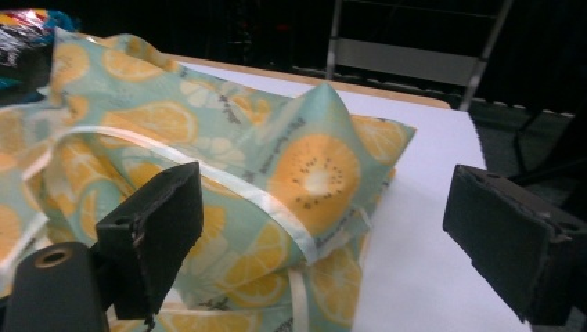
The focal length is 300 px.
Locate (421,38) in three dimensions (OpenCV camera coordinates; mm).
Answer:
(733, -731, 1692)

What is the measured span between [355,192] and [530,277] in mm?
79

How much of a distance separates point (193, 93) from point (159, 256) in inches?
5.62

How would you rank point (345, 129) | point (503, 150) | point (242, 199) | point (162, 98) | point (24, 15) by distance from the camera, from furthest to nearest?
point (503, 150) → point (24, 15) → point (162, 98) → point (345, 129) → point (242, 199)

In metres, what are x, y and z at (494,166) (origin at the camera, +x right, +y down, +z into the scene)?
(0.994, -0.001, 1.463)

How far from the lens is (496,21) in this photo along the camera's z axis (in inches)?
52.67

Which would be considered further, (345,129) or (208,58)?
(208,58)

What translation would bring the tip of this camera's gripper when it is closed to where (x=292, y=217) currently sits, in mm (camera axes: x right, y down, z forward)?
(-9, 13, 14)

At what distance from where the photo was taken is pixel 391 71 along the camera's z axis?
1.70m

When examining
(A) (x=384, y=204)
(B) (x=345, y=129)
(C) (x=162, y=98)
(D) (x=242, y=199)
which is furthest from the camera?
(A) (x=384, y=204)

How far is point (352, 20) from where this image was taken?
175.9 centimetres

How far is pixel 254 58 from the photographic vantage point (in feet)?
6.83

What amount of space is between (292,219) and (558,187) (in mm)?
1684

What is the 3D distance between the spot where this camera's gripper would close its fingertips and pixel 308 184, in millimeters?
22

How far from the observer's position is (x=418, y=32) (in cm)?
168.3

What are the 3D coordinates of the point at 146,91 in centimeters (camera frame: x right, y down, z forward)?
(-9.4, -4.8, 19.2)

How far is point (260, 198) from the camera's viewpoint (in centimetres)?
12.8

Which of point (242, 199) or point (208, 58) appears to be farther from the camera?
point (208, 58)

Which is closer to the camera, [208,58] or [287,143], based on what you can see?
[287,143]

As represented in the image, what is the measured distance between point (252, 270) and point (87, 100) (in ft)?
0.49

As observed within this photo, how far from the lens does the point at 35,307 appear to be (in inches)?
1.90

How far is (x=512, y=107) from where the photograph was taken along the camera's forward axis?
197.3 centimetres

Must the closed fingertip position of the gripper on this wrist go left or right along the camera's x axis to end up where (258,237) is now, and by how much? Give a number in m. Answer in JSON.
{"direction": "left", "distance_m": 0.023}

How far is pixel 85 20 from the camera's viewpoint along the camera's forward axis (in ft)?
4.39

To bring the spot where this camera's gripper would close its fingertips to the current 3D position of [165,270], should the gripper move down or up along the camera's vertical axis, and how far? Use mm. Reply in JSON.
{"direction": "down", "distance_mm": 18}

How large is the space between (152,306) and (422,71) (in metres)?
1.82

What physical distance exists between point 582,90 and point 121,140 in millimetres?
2286
